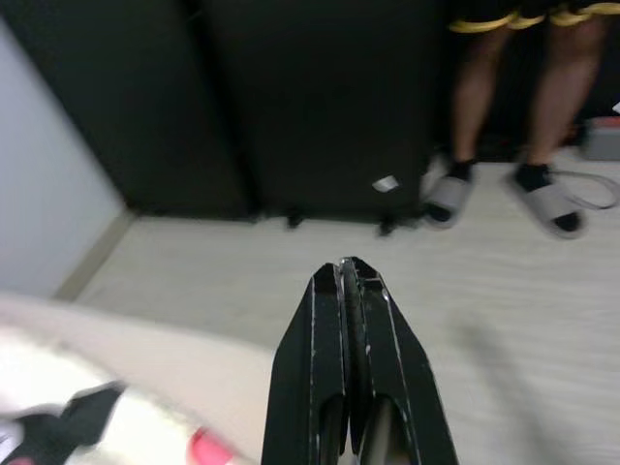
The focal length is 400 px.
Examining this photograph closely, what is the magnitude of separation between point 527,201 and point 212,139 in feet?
2.957

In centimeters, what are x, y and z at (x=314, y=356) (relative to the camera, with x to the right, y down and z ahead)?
(0.0, 2.2, 7.2)

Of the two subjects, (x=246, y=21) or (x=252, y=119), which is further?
(x=252, y=119)

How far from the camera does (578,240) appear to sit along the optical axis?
1039 millimetres

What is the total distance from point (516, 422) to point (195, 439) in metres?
0.720

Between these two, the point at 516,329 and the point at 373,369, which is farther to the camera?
the point at 516,329

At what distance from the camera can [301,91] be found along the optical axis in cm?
88.7

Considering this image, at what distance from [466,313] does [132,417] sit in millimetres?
768

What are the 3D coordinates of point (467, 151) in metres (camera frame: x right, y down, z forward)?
(0.448, -0.243, 1.158)

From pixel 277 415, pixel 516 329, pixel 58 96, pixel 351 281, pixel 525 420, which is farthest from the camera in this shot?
pixel 58 96

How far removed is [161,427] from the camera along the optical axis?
1.154ft

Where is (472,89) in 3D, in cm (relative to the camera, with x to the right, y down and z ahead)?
(40.1, -36.9, 100.2)

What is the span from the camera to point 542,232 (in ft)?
3.524

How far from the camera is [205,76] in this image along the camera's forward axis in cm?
89.4

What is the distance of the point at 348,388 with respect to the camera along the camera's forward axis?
0.071 m

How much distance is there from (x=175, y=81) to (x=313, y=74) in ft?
1.059

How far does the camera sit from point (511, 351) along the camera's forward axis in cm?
86.8

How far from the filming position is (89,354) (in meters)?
0.451

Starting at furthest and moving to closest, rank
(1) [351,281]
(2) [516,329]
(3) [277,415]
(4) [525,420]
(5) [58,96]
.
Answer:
(5) [58,96], (2) [516,329], (4) [525,420], (1) [351,281], (3) [277,415]

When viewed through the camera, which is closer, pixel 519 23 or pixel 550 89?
pixel 519 23

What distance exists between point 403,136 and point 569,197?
0.537m

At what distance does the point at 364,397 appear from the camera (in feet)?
0.223

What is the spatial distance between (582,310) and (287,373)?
41.47 inches
